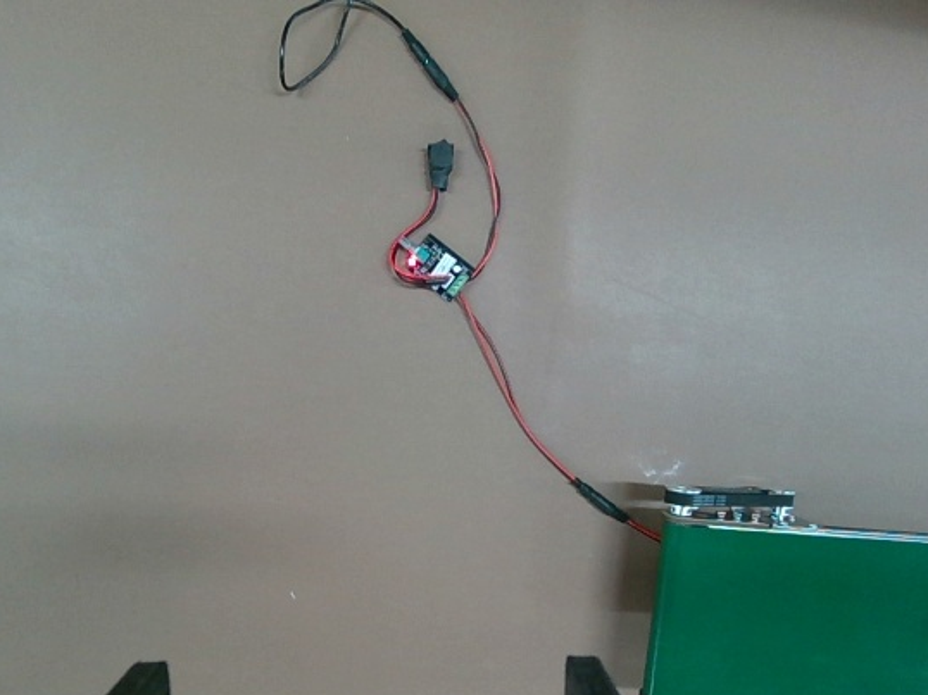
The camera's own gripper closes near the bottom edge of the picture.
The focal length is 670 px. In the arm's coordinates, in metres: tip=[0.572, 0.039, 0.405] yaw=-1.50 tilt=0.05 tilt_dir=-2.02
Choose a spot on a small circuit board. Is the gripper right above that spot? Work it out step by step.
Small circuit board: at (433, 259)
Spot straight below the gripper: (381, 440)
Offset right in the image ≈ 0.048 m
Offset up in the image ≈ 0.150 m
Image right, in the arm's axes = (cos(yaw), sin(yaw)) = (cos(-1.50), sin(-1.50)) = (0.071, -0.997)
Image up, in the arm's axes = (-sin(yaw), cos(yaw)) = (0.997, 0.071)
Move = offset right * image right + offset up * image up = 0.048 * (0.071, -0.997) + 0.150 * (0.997, 0.071) = (0.153, -0.037) m
Goal = tip + move = (0.572, 0.039) + (0.153, -0.037) = (0.725, 0.002) m
Length of the move = sqrt(0.153^2 + (-0.037)^2) = 0.157 m
Lined up (within 0.02 m)? 0.157 >= 0.02, so no
